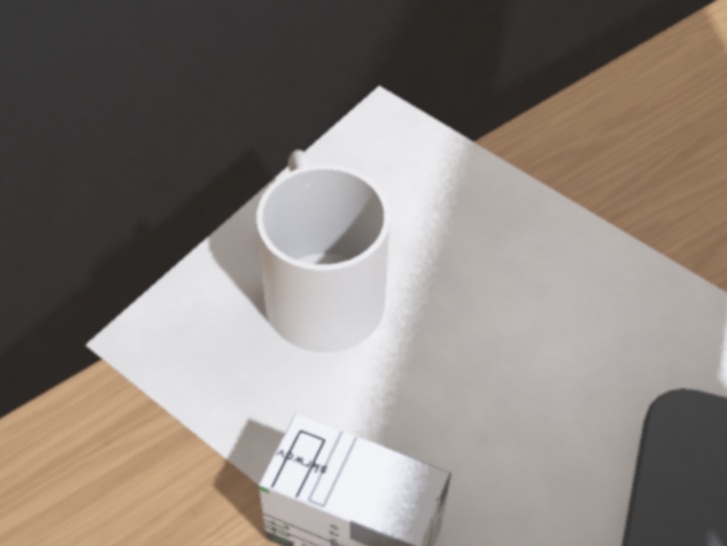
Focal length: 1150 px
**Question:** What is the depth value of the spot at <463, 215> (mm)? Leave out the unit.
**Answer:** 761

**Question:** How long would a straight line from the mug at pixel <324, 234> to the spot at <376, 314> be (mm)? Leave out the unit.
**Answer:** 64

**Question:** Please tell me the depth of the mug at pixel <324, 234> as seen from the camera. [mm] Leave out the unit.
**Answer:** 720

